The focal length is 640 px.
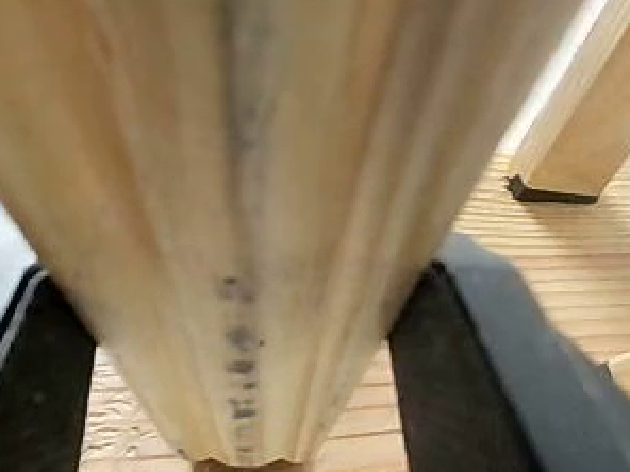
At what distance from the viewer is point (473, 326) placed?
2.69 inches

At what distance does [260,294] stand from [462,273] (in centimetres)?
2.3

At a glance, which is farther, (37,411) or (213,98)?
(37,411)

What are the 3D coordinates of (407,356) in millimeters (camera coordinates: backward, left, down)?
(-85, -12, 15)

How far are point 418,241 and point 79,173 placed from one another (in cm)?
3.5

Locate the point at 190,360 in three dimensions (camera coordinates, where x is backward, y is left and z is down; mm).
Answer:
(-86, 17, 16)

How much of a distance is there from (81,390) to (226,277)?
0.104ft

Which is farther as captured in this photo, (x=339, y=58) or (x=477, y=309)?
(x=477, y=309)

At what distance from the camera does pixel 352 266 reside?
0.068 metres

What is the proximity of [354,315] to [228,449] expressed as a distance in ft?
0.216

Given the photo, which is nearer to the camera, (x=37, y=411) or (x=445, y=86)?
(x=445, y=86)

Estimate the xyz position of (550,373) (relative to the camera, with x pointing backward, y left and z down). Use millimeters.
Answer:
(-64, -22, 13)

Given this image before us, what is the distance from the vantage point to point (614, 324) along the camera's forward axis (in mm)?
228

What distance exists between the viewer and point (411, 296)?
0.082 metres

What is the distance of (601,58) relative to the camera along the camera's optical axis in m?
0.220

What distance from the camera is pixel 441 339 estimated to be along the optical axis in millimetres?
74

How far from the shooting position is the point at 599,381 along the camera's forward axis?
2.51 inches

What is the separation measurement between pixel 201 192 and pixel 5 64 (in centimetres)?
1.8

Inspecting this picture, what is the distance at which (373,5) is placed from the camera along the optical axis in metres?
0.041

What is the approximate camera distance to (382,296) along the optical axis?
0.078 m

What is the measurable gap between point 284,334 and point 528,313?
0.028 metres
